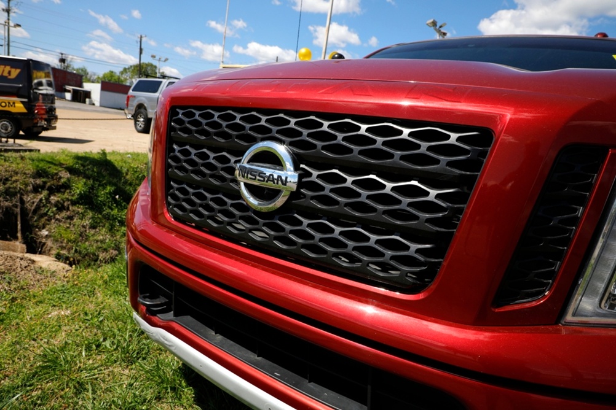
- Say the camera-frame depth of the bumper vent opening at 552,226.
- 1.3 m.
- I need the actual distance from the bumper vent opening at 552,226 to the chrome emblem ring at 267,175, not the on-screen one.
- 0.7 m.
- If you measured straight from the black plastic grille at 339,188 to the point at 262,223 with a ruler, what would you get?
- 0.2 m.
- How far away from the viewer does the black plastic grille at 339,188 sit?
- 1.4 m.
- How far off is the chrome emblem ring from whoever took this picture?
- 1.4 m.
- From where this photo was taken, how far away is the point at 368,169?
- 1.4 m.
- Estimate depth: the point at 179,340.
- 1.5 m.
